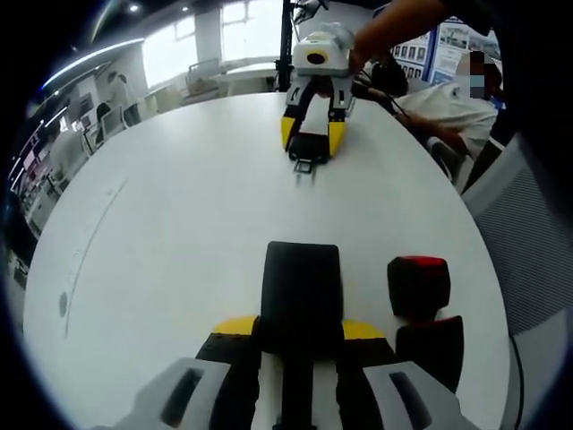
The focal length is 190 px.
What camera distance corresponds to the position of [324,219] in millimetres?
184

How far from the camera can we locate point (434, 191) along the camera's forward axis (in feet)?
0.727

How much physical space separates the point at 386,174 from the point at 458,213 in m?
0.126

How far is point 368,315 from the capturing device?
0.129m

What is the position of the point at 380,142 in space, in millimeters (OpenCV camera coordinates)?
(153, -163, 294)

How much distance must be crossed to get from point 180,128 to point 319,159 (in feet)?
1.186

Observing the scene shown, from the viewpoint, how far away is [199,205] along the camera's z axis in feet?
0.633

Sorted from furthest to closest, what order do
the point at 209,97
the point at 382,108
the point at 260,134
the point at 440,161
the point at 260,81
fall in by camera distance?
1. the point at 209,97
2. the point at 260,81
3. the point at 440,161
4. the point at 382,108
5. the point at 260,134

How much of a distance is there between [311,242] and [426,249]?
0.123 meters

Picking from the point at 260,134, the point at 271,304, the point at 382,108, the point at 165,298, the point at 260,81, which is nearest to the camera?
the point at 271,304

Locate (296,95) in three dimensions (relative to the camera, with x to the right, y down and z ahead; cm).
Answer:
(0.2, -20.0, 22.6)

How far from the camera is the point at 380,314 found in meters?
0.129

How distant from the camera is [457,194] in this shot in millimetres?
224

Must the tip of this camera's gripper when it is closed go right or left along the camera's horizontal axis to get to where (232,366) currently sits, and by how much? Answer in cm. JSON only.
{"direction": "left", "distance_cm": 2.8}

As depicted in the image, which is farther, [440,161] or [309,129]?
[440,161]

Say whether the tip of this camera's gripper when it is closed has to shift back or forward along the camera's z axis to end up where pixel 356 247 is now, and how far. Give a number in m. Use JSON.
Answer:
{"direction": "forward", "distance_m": 0.050}

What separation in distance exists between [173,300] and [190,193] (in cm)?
13.3

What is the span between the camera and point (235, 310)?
0.131 metres

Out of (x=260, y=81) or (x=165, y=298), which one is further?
(x=260, y=81)

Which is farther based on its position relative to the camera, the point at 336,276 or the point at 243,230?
the point at 243,230

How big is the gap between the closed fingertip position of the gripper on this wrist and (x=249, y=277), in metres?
0.056

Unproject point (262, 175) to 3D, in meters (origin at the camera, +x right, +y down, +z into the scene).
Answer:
(-0.040, -0.070, 0.223)

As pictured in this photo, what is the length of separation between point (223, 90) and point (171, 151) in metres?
2.728

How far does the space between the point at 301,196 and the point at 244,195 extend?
0.062 meters

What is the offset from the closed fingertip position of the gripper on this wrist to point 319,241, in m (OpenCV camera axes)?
(0.017, -0.051, 0.053)

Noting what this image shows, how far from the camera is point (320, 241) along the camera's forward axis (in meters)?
0.168

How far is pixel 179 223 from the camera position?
0.178 metres
